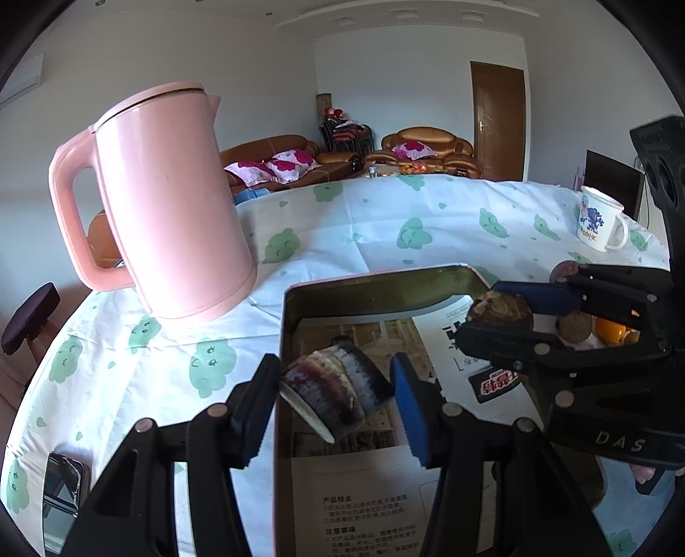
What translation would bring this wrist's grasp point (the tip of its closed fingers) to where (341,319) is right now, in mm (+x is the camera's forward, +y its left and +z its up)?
(85, -5, 13)

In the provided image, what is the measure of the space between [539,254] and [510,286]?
0.243 metres

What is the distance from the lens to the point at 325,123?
11.561 feet

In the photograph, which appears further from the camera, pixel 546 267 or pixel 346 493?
pixel 546 267

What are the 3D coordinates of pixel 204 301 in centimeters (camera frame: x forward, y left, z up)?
(23.4, 12.8, -0.8)

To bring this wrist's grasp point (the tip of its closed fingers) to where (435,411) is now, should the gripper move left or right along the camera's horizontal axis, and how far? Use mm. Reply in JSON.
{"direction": "right", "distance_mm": 33}

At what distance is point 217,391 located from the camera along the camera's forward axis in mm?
171

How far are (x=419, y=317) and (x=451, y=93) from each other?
4369 mm

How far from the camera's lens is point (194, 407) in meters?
0.160

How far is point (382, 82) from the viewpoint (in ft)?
10.237

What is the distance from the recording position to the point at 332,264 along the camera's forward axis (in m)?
0.294

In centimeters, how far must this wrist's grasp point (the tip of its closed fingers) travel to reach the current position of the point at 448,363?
9.4

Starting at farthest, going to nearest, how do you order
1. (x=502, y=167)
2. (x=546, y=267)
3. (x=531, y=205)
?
(x=502, y=167), (x=531, y=205), (x=546, y=267)

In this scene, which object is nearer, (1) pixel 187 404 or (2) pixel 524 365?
(2) pixel 524 365

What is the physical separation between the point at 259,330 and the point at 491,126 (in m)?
4.457

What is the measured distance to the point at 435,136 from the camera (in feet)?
9.948

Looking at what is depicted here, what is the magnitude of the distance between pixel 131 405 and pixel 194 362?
0.245 feet

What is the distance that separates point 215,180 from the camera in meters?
0.213

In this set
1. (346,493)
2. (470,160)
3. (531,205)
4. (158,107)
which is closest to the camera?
(346,493)

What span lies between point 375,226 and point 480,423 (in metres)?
0.306

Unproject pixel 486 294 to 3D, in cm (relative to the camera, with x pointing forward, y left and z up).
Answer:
(12.3, -8.0, -0.1)

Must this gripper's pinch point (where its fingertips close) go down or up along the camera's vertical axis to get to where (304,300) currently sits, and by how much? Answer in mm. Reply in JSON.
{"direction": "up", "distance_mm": 29}

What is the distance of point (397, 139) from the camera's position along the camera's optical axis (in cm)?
331.3

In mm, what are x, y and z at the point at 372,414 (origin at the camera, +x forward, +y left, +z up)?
(99, -15, -50)

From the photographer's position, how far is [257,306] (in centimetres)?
25.2

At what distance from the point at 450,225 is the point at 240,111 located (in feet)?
10.471

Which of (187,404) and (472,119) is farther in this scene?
(472,119)
